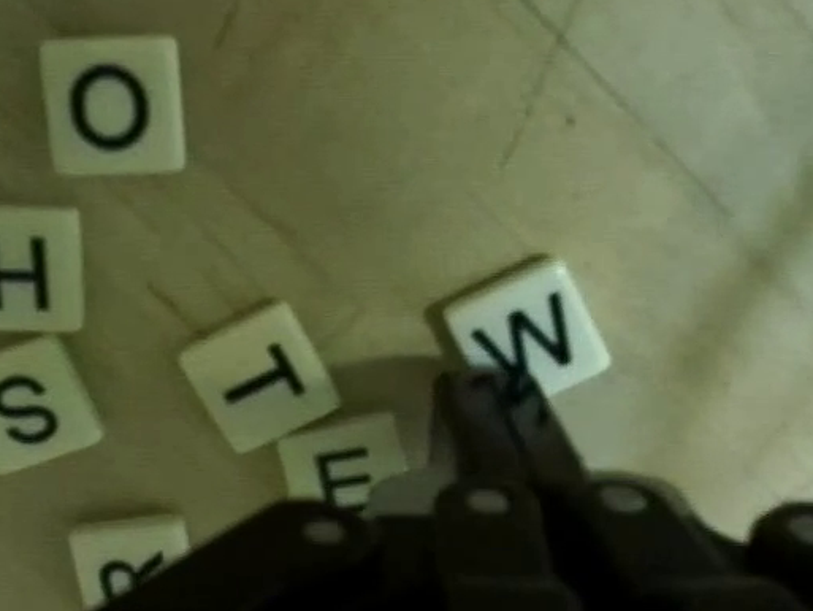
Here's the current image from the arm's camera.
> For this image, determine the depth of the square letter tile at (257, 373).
17.6 centimetres.
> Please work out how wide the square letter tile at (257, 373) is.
1.9 centimetres.
